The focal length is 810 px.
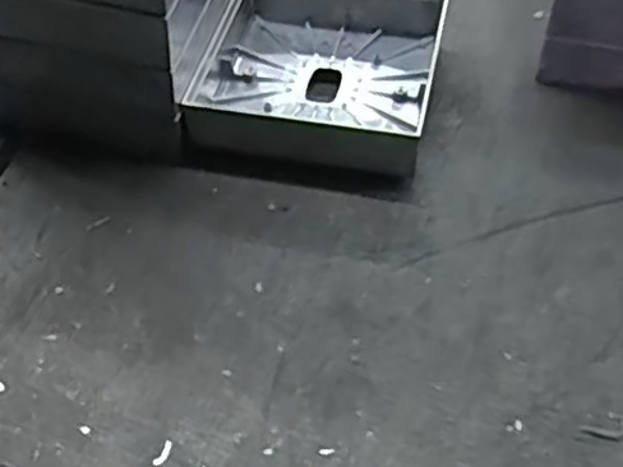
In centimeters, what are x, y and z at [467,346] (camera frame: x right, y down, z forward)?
(7.5, 5.4, 38.7)

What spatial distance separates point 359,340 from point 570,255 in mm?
121

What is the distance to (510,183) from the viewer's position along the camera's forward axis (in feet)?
1.49

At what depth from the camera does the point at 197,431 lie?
364 millimetres

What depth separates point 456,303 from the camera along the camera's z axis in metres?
0.40

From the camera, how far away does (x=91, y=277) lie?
42.0cm

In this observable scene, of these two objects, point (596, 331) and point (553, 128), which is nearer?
point (596, 331)

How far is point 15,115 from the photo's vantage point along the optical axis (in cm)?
47.1

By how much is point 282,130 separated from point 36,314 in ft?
0.54

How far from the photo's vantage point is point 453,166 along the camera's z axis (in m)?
0.47

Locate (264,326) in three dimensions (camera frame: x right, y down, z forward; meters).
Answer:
(-0.023, 0.046, 0.398)

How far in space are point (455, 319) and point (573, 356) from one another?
0.06m

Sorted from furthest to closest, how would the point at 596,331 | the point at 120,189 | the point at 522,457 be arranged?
the point at 120,189 → the point at 596,331 → the point at 522,457

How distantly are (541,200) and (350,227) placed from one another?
0.11m

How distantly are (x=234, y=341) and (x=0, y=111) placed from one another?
20.6 cm

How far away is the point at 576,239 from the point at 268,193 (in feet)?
0.55

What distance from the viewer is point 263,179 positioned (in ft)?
1.52

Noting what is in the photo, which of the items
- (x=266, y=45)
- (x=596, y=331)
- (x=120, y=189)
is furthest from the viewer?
(x=266, y=45)

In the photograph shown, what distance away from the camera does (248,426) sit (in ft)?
1.19

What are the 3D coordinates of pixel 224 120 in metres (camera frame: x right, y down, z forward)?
(-0.049, -0.063, 0.450)

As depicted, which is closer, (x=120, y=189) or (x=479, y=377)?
(x=479, y=377)

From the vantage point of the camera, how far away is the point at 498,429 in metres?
0.36

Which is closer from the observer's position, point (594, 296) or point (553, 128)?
point (594, 296)
